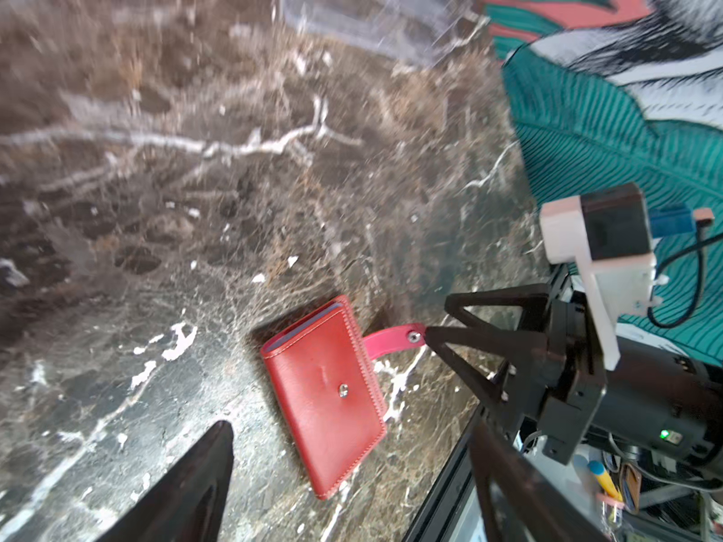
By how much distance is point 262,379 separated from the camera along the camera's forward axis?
202 millimetres

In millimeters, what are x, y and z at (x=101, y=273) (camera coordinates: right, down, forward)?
(-131, 1, 147)

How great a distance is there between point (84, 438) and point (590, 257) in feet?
0.881

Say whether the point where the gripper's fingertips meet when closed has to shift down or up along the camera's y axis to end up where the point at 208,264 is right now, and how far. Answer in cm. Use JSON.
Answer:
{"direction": "up", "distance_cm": 5.2}

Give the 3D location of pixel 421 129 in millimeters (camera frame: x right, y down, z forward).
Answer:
(65, -145, 332)

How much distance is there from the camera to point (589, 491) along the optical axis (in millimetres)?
620

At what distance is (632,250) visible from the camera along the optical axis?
16.0 centimetres

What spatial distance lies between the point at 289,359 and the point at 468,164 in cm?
32.6

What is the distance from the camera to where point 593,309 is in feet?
0.585

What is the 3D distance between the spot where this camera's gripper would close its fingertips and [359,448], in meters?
0.154

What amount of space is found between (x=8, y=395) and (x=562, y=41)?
70.4 cm

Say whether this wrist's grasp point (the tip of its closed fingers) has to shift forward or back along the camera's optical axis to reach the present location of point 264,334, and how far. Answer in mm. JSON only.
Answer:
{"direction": "forward", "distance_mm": 109}

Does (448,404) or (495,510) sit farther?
(448,404)

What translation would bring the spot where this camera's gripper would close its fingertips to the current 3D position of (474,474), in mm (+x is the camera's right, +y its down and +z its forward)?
(40, 10, 1)

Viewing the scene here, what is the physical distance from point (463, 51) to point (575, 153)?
281 mm

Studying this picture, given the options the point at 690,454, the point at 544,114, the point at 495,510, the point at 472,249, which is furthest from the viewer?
the point at 544,114

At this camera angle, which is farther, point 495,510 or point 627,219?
point 627,219

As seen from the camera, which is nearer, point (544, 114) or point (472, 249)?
point (472, 249)

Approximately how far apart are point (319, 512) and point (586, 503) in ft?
2.115

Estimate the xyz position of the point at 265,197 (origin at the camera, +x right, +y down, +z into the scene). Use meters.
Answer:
(-0.067, -0.048, 0.208)

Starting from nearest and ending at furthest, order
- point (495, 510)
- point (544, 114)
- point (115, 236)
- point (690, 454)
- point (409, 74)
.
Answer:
point (495, 510) → point (115, 236) → point (690, 454) → point (409, 74) → point (544, 114)

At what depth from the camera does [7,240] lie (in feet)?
0.412

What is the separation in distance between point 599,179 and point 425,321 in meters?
0.444

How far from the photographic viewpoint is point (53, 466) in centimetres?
13.3

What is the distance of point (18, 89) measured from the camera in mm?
129

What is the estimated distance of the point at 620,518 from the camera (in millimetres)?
643

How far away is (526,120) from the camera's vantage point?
22.05 inches
